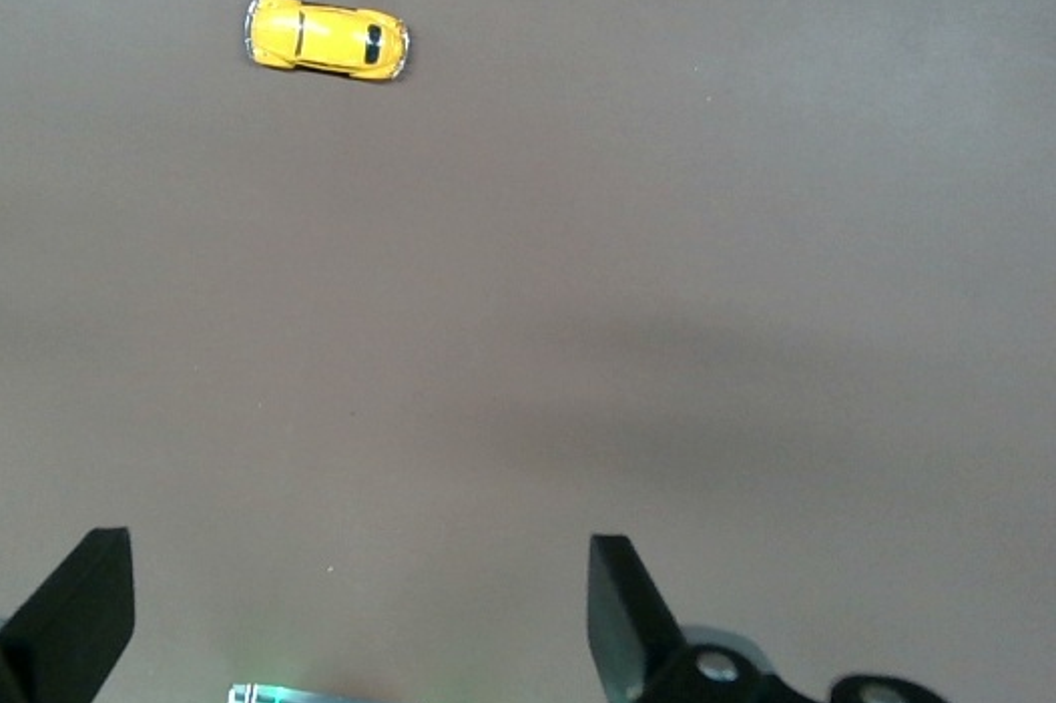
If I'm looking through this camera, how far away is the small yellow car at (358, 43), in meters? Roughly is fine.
0.53 m
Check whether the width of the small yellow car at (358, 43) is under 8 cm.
Yes
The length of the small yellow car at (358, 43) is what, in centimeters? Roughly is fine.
11 cm
